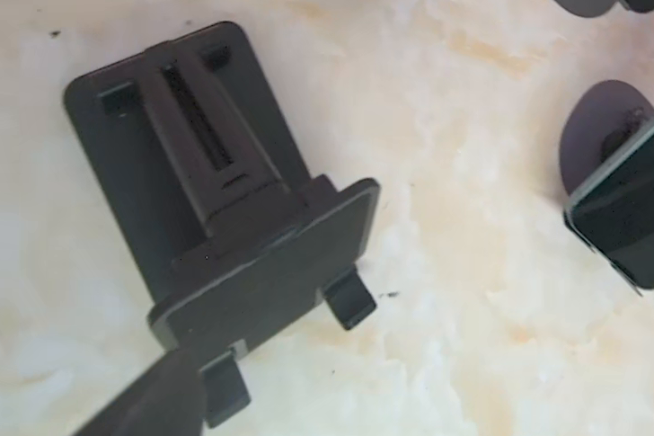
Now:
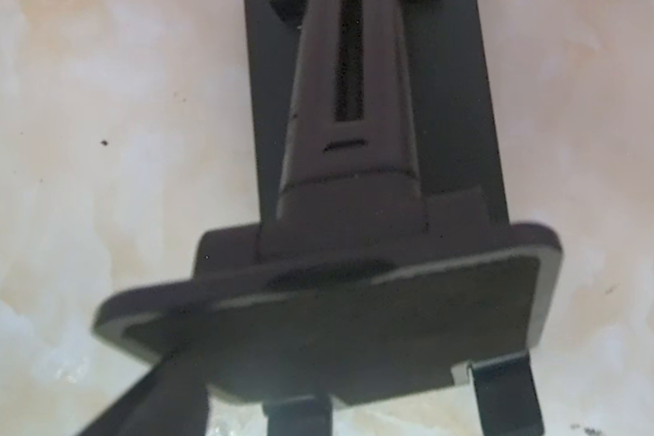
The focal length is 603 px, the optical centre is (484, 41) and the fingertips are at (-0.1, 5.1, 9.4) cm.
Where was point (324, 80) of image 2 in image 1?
[192, 146]
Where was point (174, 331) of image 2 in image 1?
[189, 311]
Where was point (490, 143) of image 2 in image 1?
[289, 140]
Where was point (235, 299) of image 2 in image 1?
[224, 276]
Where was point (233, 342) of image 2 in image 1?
[215, 312]
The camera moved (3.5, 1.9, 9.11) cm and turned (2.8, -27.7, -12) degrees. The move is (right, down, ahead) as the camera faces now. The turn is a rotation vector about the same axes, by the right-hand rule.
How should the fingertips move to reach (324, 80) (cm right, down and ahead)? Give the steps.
Same point in image 1: (192, 146)
Lens distortion: small
Corrected for the turn = (192, 146) rotated by (-2.8, 27.7, 12) degrees = (484, 136)
Shift in x = 484 − 324 = 160 px
Pixels from centre = 484 − 484 = 0 px
Depth = (focal length × move right − pixels from centre × move ahead) / shift = (603 × 3.5 − 0 × 9.11) / 160 = (2110.5 − 0) / 160 = 2110.5 / 160 = 13.2 cm
Right of the camera = (x − centre x) × depth / focal length = (324 − 484) × 13.2 / 603 = -3.5 cm
Down from the camera = (y − centre y) × depth / focal length = (80 − 41) × 13.2 / 603 = 0.9 cm
From the fingertips = (right, down, depth) − fingertips = (-3.5, 0.9, 13.2) − (-0.1, 5.1, 9.4) = (-3.4, -4.2, 3.8) cm
Is that point where the fingertips would close? no
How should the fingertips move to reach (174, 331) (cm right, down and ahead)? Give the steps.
Same point in image 1: (189, 311)
Lens distortion: small
Corrected for the turn = (189, 311) rotated by (-2.8, 27.7, 12) degrees = (451, 280)
Shift in x = 451 − 174 = 277 px
Pixels from centre = 451 − 484 = -33 px
Depth = (focal length × move right − pixels from centre × move ahead) / shift = (603 × 3.5 − (-33) × 9.11) / 277 = (2110.5 − (-300.63)) / 277 = 2411.13 / 277 = 8.7 cm
Right of the camera ≈ -4.5 cm
Down from the camera ≈ 3.9 cm
From the fingertips = (right, down, depth) − fingertips = (-4.5, 3.9, 8.7) − (-0.1, 5.1, 9.4) = (-4.4, -1.2, -0.7) cm
Is that point where the fingertips would close? maybe
